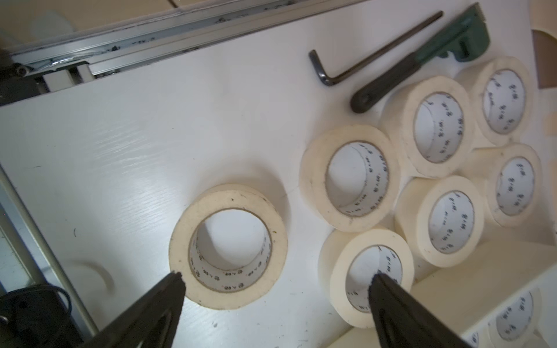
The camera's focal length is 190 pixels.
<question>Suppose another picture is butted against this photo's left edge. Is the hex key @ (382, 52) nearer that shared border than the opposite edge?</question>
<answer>no</answer>
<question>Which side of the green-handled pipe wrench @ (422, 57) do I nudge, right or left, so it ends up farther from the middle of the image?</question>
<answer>left</answer>
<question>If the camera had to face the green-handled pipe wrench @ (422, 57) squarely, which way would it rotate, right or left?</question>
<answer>right</answer>
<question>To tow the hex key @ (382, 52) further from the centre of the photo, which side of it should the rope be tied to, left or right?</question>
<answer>right</answer>
